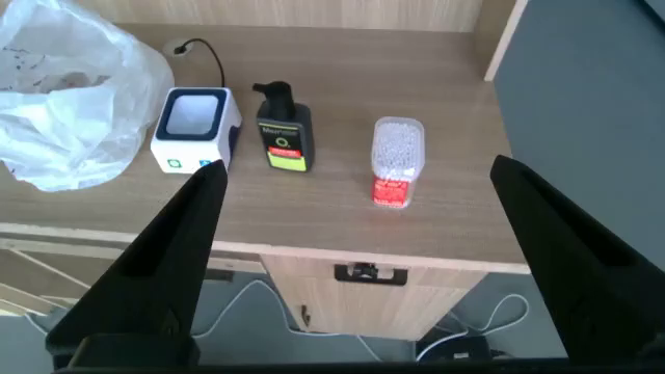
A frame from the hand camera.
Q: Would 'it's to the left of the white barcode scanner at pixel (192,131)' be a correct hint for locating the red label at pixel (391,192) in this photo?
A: no
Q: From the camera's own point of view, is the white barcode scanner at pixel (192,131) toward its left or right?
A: left
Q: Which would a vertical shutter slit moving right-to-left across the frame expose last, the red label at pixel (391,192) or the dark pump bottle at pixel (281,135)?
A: the dark pump bottle
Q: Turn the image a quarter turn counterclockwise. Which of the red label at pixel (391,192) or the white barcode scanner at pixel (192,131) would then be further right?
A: the red label
